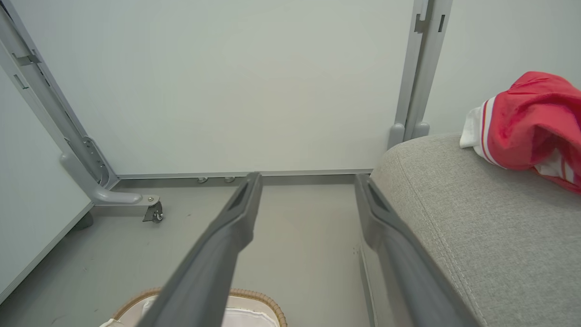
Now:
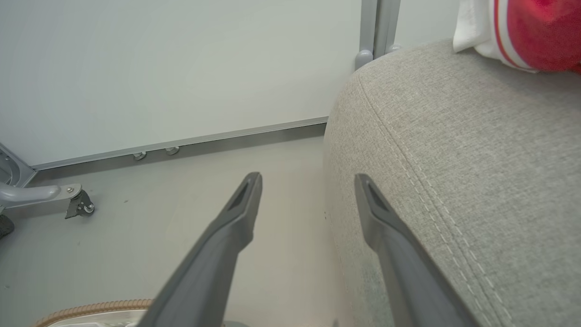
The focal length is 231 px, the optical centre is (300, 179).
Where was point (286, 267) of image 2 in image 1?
[319, 288]
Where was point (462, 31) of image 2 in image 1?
[466, 137]
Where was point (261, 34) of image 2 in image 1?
[322, 105]
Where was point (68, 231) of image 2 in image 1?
[140, 232]
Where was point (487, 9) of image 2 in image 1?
[479, 129]
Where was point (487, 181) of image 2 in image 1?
[467, 226]
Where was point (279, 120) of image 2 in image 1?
[323, 167]
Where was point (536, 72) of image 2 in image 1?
[507, 169]
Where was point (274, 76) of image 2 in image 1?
[325, 134]
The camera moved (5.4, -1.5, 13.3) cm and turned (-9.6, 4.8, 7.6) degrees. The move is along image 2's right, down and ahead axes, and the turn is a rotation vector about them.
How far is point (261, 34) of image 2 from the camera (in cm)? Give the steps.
Same point in image 1: (322, 105)
Lens distortion: small
With the camera's turn undone = (322, 105) rotated by (9.6, -4.8, -7.6) degrees = (290, 59)
Parallax in x = 290 - 261 = 29 px
Pixels from centre = 290 - 300 = -10 px
Depth = (focal length * move right - pixels from centre * move ahead) / parallax = (231 * 5.4 - (-10) * 13.3) / 29 = (1247.4 - (-133)) / 29 = 1380.4 / 29 = 47.6 cm
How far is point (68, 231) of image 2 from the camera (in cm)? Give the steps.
Same point in image 1: (140, 232)
Lens distortion: too large to triangulate
Estimated depth: about 59.1 cm
